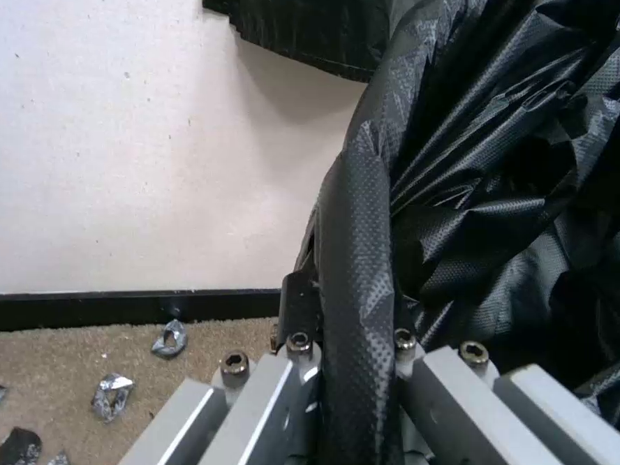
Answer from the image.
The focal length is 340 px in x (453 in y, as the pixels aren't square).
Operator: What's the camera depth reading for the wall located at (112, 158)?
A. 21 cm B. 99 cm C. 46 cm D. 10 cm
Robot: C
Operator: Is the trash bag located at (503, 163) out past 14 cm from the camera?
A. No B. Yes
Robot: B
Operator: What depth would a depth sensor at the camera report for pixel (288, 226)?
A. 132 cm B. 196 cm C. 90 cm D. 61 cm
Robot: D
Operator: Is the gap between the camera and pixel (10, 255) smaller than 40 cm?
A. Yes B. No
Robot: B
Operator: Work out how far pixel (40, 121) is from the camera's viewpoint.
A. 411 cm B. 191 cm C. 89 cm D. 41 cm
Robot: D
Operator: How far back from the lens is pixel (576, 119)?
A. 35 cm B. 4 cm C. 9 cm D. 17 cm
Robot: D
